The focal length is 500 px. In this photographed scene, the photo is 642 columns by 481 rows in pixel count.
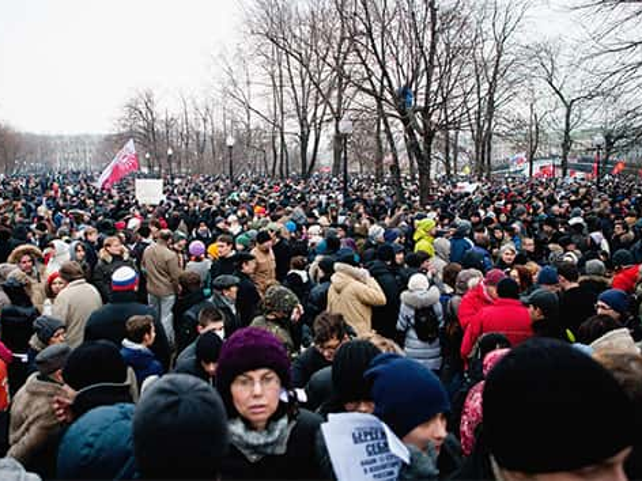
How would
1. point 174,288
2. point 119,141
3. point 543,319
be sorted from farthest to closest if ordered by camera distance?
1. point 119,141
2. point 174,288
3. point 543,319

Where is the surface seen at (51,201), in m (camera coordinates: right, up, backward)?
(-11.96, 1.72, -21.03)

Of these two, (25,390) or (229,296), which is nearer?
(25,390)

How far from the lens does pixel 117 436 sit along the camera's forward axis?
88.4 inches

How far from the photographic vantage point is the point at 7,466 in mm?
2044

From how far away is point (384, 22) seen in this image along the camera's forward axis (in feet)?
54.2

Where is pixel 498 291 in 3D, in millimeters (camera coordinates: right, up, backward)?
(1697, -491, -4928)

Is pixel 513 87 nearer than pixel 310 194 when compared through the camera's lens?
No

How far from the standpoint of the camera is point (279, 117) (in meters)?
48.9

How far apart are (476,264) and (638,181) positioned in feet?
157

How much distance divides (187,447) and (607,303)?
4728 millimetres

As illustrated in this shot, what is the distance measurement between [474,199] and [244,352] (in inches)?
794

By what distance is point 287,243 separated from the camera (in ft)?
30.8

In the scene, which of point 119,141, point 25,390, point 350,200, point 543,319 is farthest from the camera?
point 119,141

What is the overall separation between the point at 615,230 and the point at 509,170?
239 ft

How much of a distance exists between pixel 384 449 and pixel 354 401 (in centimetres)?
62

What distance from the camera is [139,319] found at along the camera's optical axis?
4066 millimetres

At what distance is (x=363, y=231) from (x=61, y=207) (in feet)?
45.3

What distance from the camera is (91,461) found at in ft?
7.13

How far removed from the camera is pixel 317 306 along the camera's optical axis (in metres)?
6.15

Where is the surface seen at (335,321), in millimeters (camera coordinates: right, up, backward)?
(106, -629, -3874)

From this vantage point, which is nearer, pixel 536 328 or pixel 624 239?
pixel 536 328

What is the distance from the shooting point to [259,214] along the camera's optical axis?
14708mm
